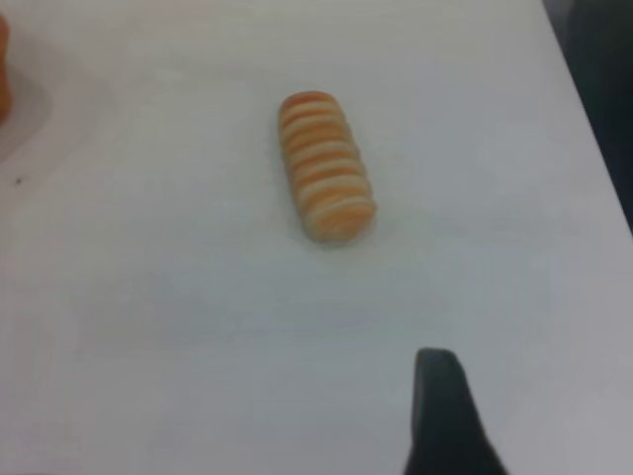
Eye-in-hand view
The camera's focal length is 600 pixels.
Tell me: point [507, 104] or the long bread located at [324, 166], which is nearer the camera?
Going with the long bread located at [324, 166].
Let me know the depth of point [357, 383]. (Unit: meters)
About 0.429 meters.
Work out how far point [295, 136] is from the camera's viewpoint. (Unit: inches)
19.8 inches from the camera.
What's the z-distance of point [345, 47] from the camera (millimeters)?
The camera is 607 millimeters from point [345, 47].
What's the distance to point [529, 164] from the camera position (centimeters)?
Estimated at 53.7 centimeters.
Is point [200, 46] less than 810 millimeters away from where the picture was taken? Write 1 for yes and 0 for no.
1
